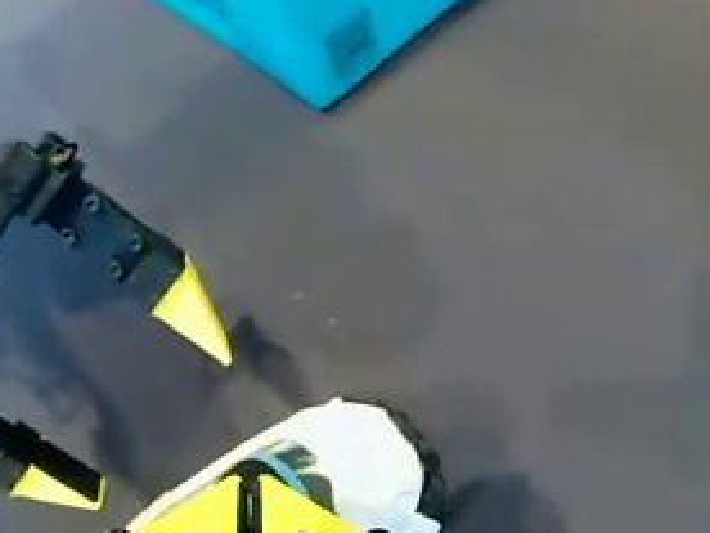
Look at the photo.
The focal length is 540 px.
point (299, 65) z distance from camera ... 33.3 centimeters
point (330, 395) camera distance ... 29.5 centimeters
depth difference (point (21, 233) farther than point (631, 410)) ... 12.1 centimeters
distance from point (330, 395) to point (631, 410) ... 17.1 centimeters
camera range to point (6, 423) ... 18.4 centimeters
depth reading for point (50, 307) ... 35.0 centimeters
